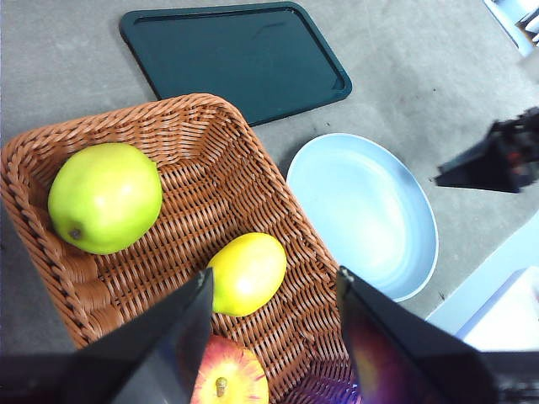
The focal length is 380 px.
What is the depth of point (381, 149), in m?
0.484
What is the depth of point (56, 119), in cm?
34.1
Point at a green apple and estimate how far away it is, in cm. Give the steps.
Location: (104, 197)
Edges: (81, 248), (132, 146)
Apparent span = sqrt((132 - 81)^2 + (248 - 146)^2) = 114 px
Actual span ≈ 7.9 cm
Depth = focal length * actual span / apparent span = 380 * 7.9 / 114 = 26.3 cm
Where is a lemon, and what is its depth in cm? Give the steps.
Location: (246, 273)
Edges: (244, 234), (253, 312)
Apparent span = sqrt((253 - 244)^2 + (312 - 234)^2) = 79 px
Actual span ≈ 6.1 cm
Depth = focal length * actual span / apparent span = 380 * 6.1 / 79 = 29.3 cm
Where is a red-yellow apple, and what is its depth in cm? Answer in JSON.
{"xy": [230, 379], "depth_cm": 23.9}
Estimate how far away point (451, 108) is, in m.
0.628
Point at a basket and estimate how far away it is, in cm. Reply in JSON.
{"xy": [279, 203], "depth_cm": 33.9}
